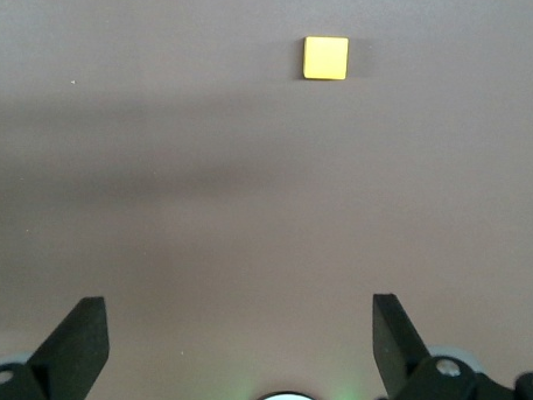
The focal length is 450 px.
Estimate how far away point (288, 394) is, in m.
0.708
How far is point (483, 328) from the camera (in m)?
0.671
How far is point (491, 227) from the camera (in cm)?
63.6
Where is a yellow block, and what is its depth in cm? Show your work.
Position in the image: (325, 54)
Endpoints: (305, 57), (347, 59)
Size in pixels = sqrt((347 - 305)**2 + (59 - 57)**2) = 42 px
True size ~ 5.1 cm
Depth = focal length * true size / size in pixels = 450 * 5.1 / 42 = 54.6 cm
